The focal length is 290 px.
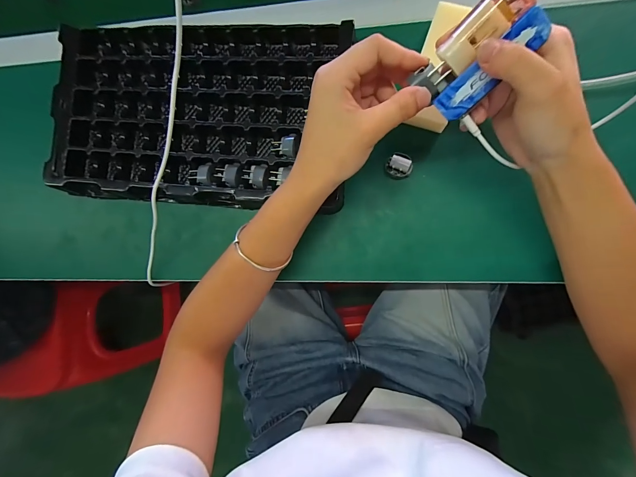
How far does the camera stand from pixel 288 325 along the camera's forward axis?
49.9cm

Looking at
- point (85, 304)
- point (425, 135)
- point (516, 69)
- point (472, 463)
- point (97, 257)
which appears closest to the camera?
point (516, 69)

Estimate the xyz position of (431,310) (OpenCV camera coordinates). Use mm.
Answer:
(183, 115, 473)

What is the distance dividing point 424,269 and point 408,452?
0.577ft

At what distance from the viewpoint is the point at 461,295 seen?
463mm

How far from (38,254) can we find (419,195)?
19.49 inches

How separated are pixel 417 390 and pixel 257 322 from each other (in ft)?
0.88

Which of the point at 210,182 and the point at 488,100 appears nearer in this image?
the point at 488,100

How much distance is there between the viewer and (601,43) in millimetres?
345

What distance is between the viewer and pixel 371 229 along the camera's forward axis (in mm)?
343

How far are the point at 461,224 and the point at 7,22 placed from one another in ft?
6.10

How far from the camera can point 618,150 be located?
38.2 cm

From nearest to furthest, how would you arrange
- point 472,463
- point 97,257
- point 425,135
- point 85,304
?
point 472,463
point 425,135
point 97,257
point 85,304

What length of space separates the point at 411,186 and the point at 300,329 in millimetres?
300

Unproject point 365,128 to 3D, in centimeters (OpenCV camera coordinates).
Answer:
(3.6, -8.3, 22.2)

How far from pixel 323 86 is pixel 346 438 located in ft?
1.01

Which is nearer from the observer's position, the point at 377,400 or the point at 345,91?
the point at 345,91

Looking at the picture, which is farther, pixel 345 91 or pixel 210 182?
pixel 210 182

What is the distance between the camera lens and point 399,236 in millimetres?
338

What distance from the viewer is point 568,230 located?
0.25 m

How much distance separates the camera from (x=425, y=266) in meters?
0.34

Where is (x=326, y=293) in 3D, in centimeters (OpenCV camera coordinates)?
(1.6, 10.9, 58.2)

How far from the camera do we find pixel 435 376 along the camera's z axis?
432mm
